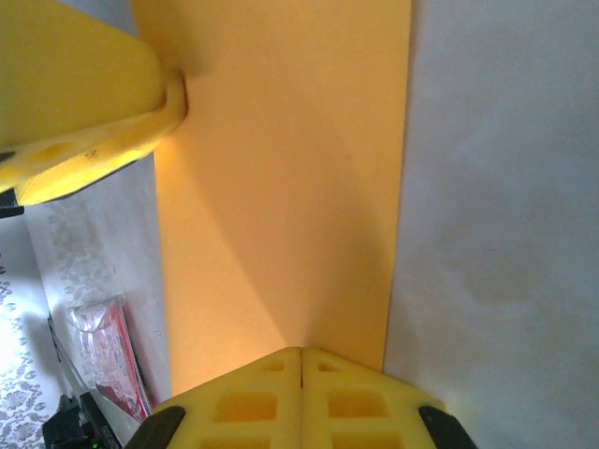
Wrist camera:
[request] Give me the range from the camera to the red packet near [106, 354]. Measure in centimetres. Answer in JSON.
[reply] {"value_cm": 24.6}
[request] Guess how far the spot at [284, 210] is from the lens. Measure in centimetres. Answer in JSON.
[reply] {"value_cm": 8.6}
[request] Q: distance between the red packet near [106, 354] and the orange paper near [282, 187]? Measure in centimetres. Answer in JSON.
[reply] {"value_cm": 22.5}
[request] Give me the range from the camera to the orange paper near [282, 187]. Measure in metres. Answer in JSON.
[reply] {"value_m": 0.086}
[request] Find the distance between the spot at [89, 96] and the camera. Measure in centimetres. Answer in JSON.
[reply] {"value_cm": 7.7}
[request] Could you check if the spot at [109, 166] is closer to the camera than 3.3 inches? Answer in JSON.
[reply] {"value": false}
